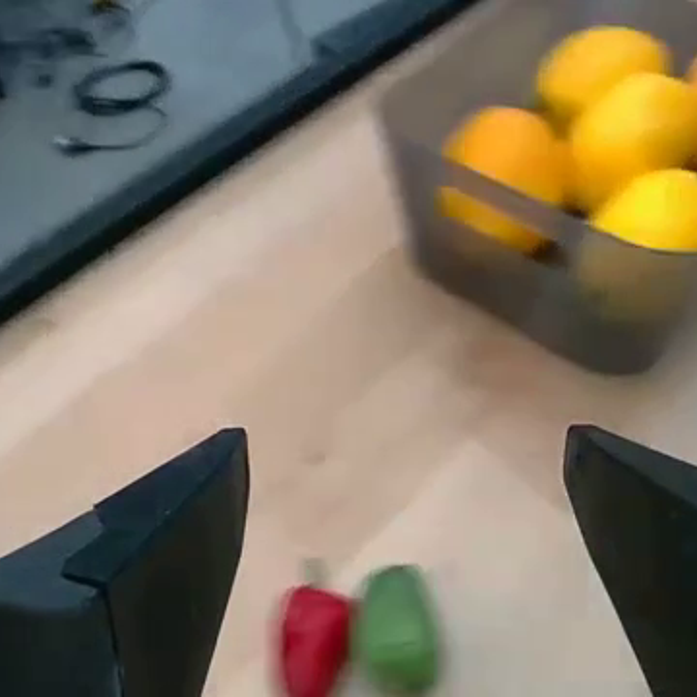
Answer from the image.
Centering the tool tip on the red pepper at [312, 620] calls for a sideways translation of twenty-one millimetres to the left.
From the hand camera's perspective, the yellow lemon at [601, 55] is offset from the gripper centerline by eighty-eight millimetres up.
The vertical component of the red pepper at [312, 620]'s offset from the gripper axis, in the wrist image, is eighty-eight millimetres down.
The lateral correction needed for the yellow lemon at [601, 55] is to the right.
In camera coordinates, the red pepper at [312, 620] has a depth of one hundred ninety-three millimetres.
